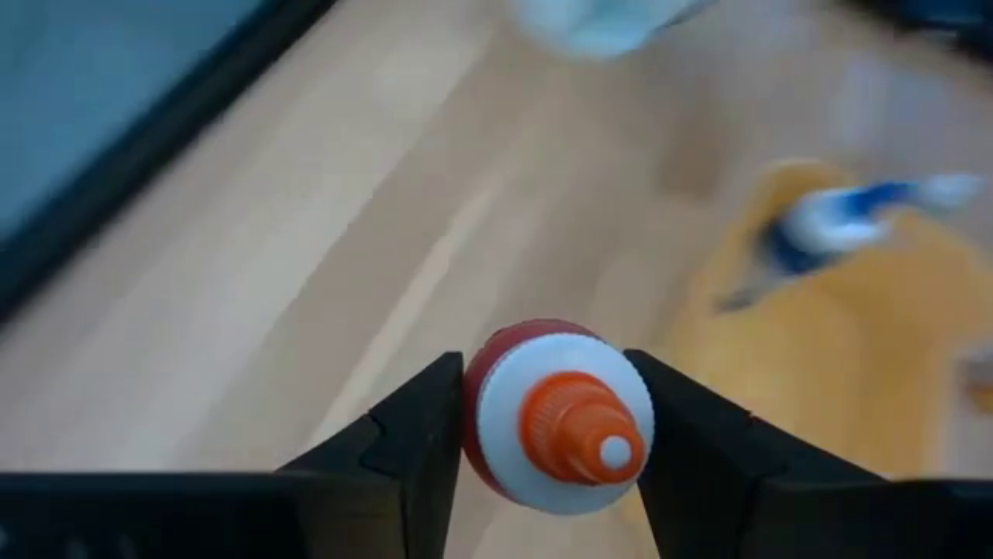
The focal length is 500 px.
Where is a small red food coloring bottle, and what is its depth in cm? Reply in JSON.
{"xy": [559, 418], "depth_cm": 7.0}
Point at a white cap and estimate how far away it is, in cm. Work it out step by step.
Position in the image: (500, 443)
Edges: (564, 334), (564, 513)
Span in pixels = 513 - 334 = 179 px
Actual span: about 2.7 cm
Depth = focal length * actual span / span in pixels = 500 * 2.7 / 179 = 7.5 cm
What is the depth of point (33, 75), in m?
0.29
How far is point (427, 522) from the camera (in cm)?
6.4
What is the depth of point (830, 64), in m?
0.43
